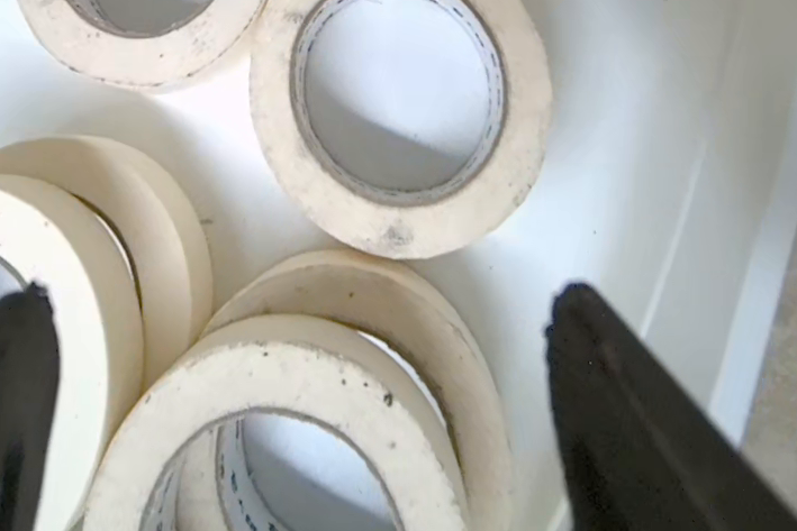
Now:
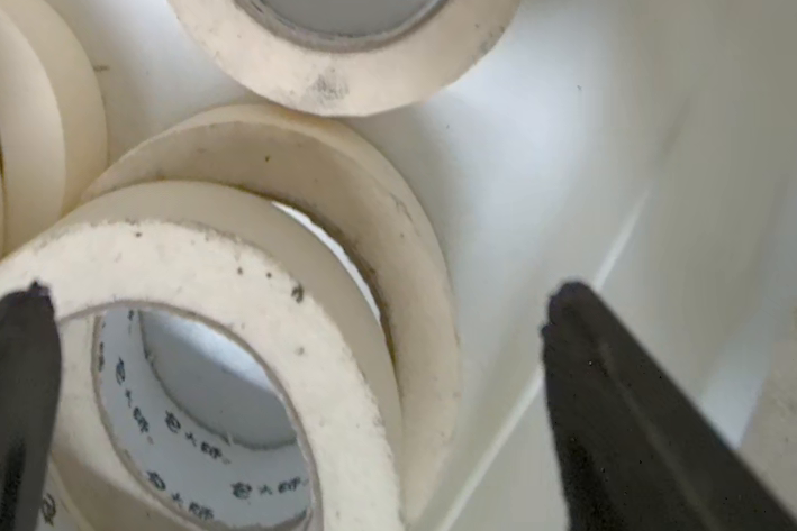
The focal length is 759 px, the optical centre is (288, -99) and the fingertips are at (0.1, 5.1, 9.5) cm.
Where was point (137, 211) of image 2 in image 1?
[262, 336]
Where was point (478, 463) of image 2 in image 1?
out of view
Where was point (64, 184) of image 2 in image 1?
[190, 318]
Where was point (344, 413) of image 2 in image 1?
[427, 495]
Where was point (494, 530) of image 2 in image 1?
out of view
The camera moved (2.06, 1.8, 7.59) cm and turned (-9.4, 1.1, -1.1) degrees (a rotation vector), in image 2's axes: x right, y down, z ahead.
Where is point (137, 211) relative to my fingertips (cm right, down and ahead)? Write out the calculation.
In image 1: (262, 336)
Lens distortion: small
Without the rotation = (262, 336) rotated by (9.4, -1.1, 1.1) degrees = (243, 183)
Shift in x = 243 − 137 = 106 px
Pixels from centre = 243 − 288 = -45 px
Depth = (focal length × move right − pixels from centre × move ahead) / shift = (759 × 2.06 − (-45) × 7.59) / 106 = (1563.54 − (-341.55)) / 106 = 1905.09 / 106 = 18.0 cm
Right of the camera ≈ -3.6 cm
Down from the camera ≈ 6.8 cm
Offset = (right, down, depth) − fingertips = (-3.6, 6.8, 18.0) − (0.1, 5.1, 9.5) = (-3.7, 1.7, 8.5) cm
Between the fingers? no
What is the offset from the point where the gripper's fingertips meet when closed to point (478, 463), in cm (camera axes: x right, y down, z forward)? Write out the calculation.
In image 1: out of view, so can't triangulate
Estimated depth ≈ 20.4 cm
Right of the camera ≈ 5.1 cm
Down from the camera ≈ 14.1 cm
Offset = (right, down, depth) − fingertips = (5.1, 14.1, 20.4) − (0.1, 5.1, 9.5) = (5.0, 9.0, 10.9) cm
Between the fingers? no
